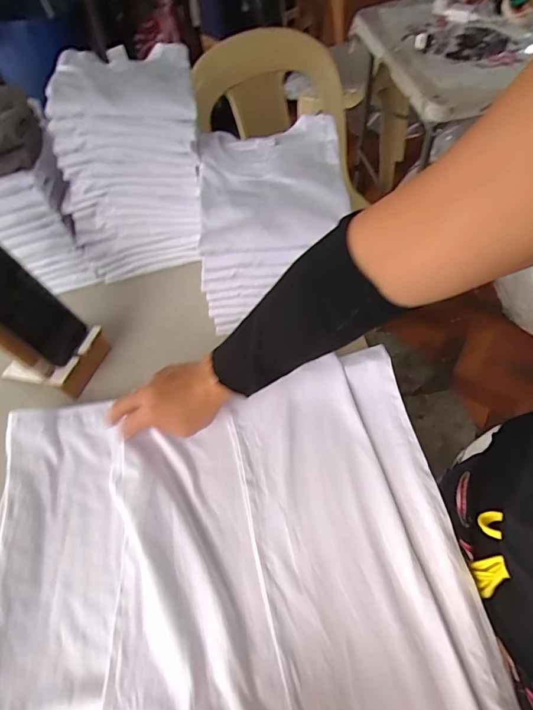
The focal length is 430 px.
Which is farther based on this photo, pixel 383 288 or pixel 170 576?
pixel 170 576

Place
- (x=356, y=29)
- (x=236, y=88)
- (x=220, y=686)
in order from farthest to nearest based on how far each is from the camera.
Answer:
(x=356, y=29) > (x=236, y=88) > (x=220, y=686)

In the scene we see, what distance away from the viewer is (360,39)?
4.525 feet

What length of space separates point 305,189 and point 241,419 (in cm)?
31.0

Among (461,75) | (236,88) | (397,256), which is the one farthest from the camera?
(236,88)

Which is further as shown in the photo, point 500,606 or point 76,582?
point 76,582

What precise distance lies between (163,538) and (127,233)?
0.460 metres

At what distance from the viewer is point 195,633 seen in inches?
17.30

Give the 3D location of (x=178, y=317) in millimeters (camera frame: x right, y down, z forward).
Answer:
(-144, -61, 701)

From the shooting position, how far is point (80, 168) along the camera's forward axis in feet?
1.922

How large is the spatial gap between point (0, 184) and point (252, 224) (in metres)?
0.353

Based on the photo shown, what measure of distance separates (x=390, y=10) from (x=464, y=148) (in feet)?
4.507

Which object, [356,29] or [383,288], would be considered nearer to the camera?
[383,288]

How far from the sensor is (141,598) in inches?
18.05

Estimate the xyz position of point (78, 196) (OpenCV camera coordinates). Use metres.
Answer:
(-0.271, -0.229, 0.620)

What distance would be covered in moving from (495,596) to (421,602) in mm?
74

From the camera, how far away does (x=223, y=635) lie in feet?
1.433

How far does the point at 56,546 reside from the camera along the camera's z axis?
0.507 m

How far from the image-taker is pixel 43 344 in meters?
0.576

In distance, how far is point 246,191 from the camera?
1.880ft

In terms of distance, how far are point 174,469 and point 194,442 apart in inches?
1.69

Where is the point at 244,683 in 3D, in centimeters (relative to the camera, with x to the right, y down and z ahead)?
(-2.1, 31.6, 41.3)

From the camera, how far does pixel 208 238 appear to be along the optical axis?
0.522 m
